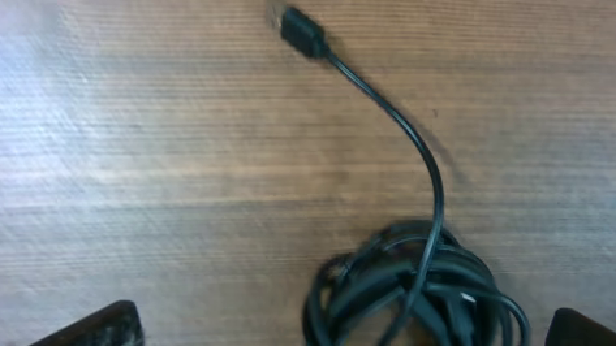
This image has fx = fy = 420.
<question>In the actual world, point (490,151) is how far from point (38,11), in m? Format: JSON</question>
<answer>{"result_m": 0.188}</answer>
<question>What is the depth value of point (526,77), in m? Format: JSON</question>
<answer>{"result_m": 0.171}</answer>
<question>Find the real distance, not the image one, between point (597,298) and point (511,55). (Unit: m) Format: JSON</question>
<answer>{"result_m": 0.112}</answer>
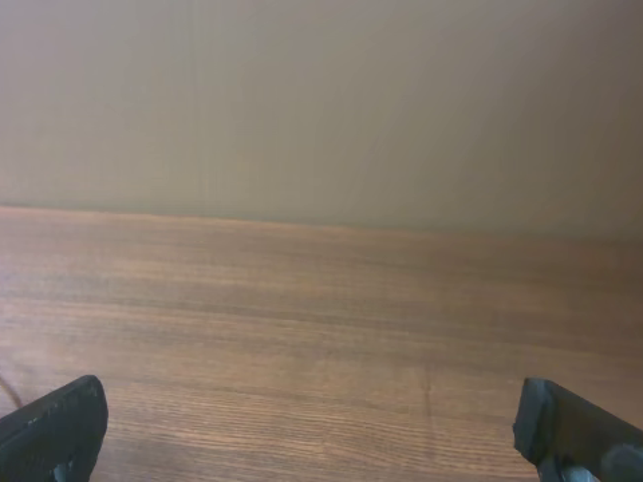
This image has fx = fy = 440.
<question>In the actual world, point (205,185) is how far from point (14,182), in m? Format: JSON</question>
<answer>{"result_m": 0.301}</answer>
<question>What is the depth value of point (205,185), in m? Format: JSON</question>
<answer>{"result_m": 0.634}</answer>
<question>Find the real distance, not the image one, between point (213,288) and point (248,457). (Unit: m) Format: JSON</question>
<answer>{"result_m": 0.218}</answer>
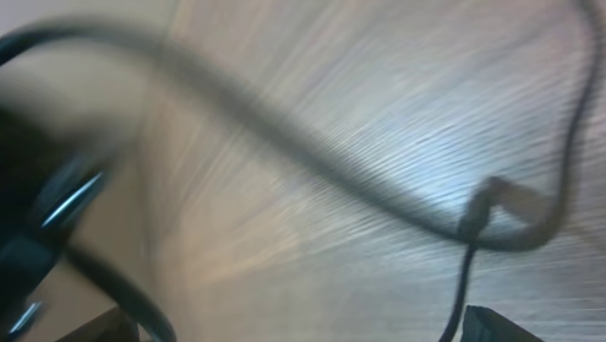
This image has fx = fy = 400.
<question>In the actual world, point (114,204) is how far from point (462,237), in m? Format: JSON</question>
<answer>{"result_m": 0.844}</answer>
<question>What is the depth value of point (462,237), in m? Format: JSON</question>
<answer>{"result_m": 0.188}</answer>
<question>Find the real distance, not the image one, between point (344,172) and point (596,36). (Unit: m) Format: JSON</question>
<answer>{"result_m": 0.153}</answer>
